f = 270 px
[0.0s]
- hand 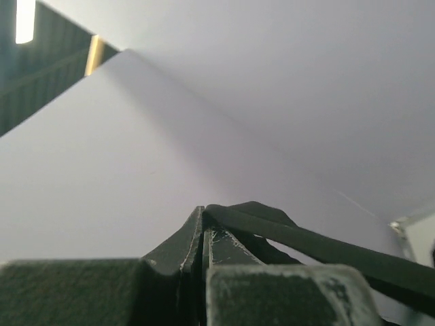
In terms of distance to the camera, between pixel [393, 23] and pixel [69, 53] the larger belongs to pixel [69, 53].
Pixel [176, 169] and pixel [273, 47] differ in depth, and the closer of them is pixel [176, 169].
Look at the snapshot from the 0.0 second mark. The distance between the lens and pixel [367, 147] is 68 cm.
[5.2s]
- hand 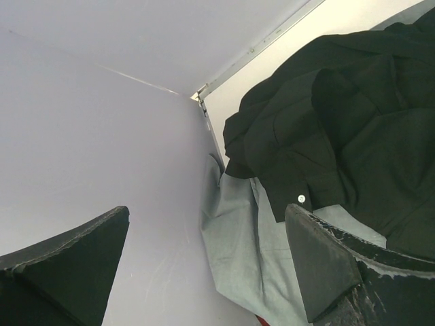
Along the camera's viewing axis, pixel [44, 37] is 44 cm out.
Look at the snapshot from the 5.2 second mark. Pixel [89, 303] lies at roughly 10 cm from the camera.
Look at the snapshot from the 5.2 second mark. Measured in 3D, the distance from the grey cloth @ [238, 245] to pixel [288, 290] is 11 cm.
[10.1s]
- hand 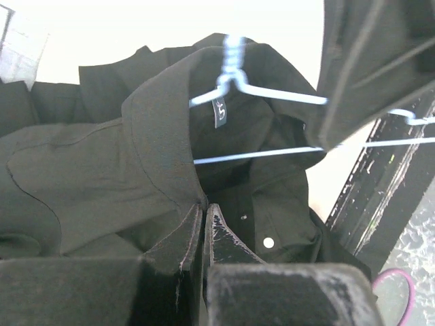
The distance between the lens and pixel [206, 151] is 32 cm.
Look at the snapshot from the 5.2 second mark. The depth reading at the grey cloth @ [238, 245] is 45 cm.
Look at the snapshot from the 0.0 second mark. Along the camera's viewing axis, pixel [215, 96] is 70 cm out.
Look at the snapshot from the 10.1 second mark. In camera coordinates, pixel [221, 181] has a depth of 32 cm.
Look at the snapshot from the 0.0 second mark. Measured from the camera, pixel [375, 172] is 72 cm away.
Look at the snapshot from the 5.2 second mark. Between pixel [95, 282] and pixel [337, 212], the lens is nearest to pixel [95, 282].
